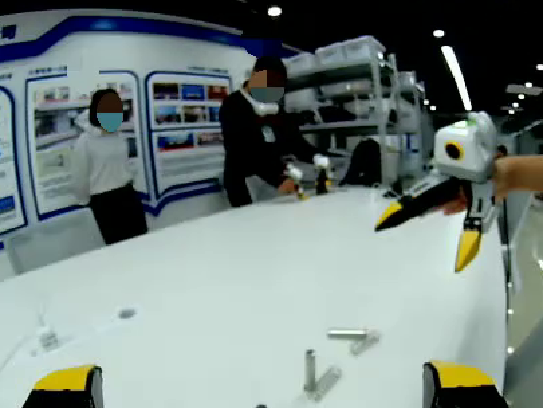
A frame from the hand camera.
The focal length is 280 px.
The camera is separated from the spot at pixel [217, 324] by 17.2 inches.
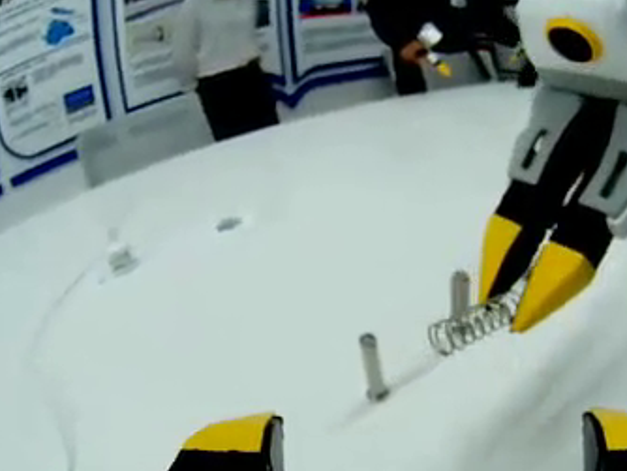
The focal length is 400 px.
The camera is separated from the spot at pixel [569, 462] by 7.1 inches.
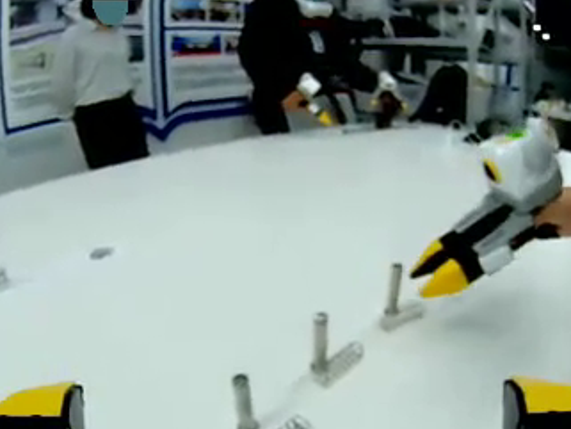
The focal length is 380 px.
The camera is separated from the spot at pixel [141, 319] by 14.8 inches.
